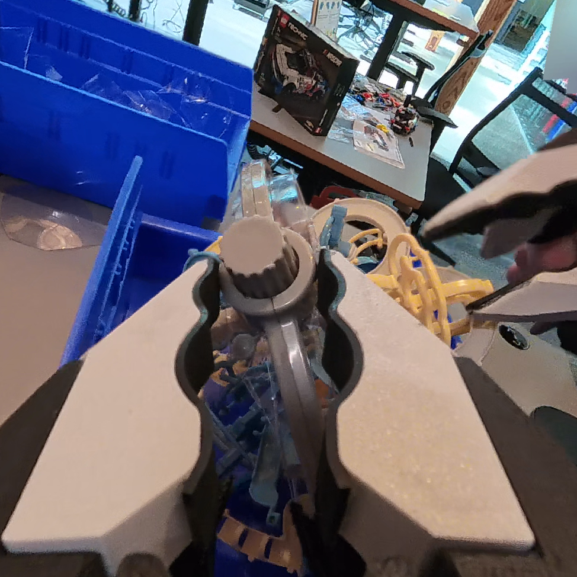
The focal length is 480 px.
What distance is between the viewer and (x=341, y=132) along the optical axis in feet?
5.814

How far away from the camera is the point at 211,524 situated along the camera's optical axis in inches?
2.98

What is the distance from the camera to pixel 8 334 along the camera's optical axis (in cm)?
30.1

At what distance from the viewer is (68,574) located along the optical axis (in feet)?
0.184

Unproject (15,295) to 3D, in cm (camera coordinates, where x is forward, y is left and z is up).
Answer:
(32.7, 19.2, -0.5)

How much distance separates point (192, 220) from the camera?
0.438 m

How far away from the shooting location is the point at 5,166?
1.354ft

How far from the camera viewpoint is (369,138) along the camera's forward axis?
1.835 metres

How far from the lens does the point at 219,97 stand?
1.833 ft

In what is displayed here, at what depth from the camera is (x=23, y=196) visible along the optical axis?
40.5cm
